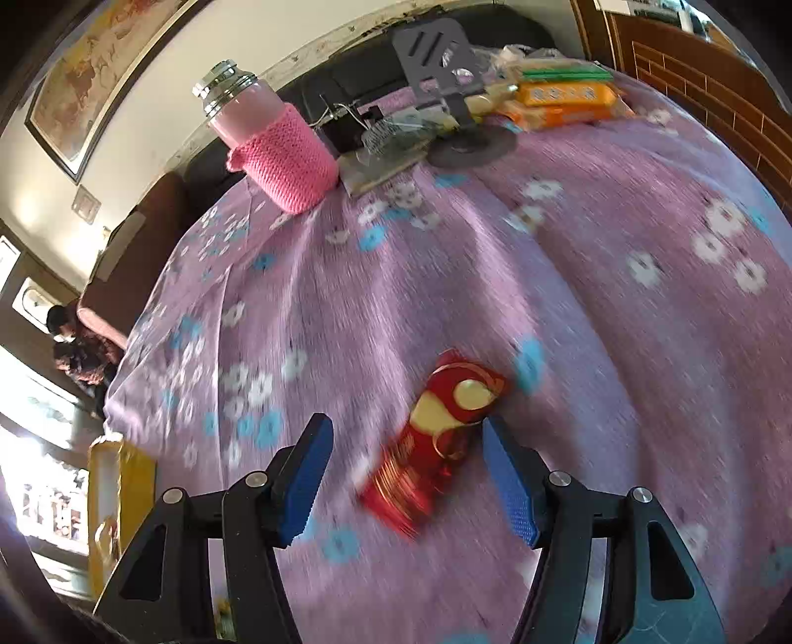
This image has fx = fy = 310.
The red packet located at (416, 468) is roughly 0.03 m across.
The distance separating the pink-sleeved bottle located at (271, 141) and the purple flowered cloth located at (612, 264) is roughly 0.29 m.
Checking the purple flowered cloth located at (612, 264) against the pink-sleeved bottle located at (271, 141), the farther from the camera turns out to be the pink-sleeved bottle.
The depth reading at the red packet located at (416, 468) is 0.12 m.
